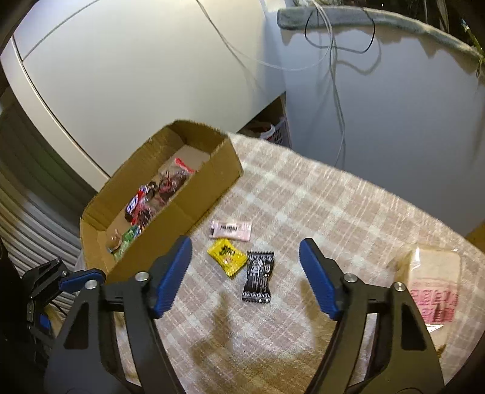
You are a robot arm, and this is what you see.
<question>How far from the yellow packet at 231,259 is the pink packet at 235,230, in meters?</question>
<answer>approximately 0.04 meters</answer>
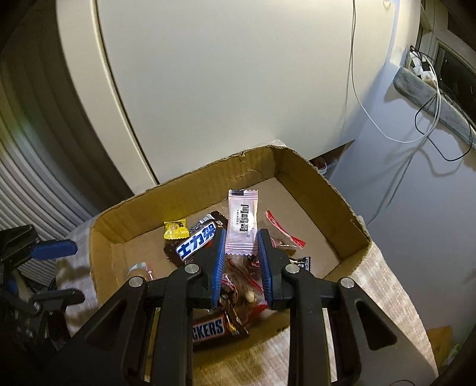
<question>How far from the pink snack packet at 242,241 is the cardboard box at 126,235, in meters?</question>
<answer>approximately 0.16 meters</answer>
